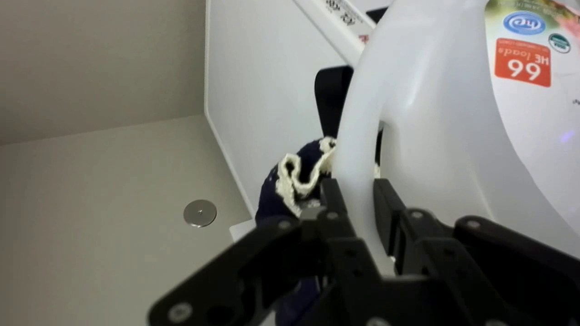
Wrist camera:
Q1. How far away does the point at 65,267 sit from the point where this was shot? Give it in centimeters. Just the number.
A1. 90.1

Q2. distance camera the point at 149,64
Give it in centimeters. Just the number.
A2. 106.2

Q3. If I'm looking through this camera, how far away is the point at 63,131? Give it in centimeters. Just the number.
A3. 113.0

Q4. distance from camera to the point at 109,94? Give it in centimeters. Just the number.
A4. 109.1

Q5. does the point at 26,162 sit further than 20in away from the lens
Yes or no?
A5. Yes

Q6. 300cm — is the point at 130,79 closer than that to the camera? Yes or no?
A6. Yes

